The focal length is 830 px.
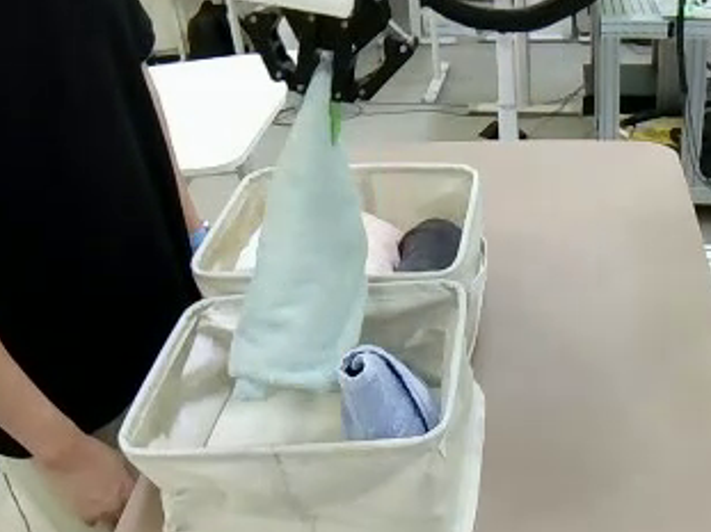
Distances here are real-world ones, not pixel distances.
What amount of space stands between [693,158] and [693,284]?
1.853m

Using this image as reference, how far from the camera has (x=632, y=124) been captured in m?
2.995

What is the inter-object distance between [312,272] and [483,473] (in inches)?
10.20

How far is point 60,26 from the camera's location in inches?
29.39

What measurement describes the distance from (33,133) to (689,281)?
0.738 meters

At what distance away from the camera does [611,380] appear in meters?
0.805

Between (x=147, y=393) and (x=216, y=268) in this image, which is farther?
(x=216, y=268)

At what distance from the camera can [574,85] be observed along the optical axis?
3.783m

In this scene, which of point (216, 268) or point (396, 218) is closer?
point (216, 268)

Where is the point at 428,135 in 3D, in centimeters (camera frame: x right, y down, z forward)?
(31.2, -57.5, 360.1)

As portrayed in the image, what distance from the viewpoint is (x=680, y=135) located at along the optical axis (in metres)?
2.748

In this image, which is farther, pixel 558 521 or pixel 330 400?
pixel 330 400

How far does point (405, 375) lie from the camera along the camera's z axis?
0.641 metres

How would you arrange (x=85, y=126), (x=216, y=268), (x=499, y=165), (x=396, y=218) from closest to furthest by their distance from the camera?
(x=85, y=126) → (x=216, y=268) → (x=396, y=218) → (x=499, y=165)

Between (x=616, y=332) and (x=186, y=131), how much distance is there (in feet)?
3.173

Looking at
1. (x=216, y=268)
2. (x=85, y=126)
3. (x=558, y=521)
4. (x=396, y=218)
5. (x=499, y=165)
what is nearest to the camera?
(x=558, y=521)

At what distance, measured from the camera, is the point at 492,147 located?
4.190 feet

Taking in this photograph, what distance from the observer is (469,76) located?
4165mm

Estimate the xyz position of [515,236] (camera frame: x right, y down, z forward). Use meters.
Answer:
(0.204, -0.040, 1.049)

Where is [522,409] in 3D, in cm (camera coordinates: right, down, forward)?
(16.3, 14.0, 79.0)

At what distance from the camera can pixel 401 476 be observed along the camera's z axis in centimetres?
61.1

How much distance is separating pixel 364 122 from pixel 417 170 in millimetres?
2941

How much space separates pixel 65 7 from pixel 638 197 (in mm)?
774
